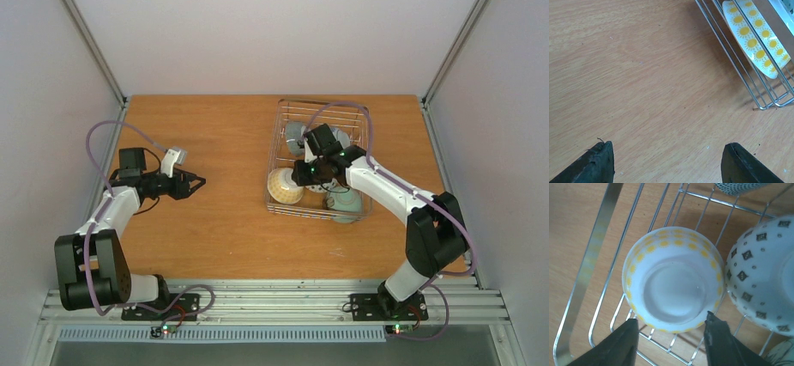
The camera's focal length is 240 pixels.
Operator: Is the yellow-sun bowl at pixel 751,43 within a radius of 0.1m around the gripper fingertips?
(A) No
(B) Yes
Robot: (A)
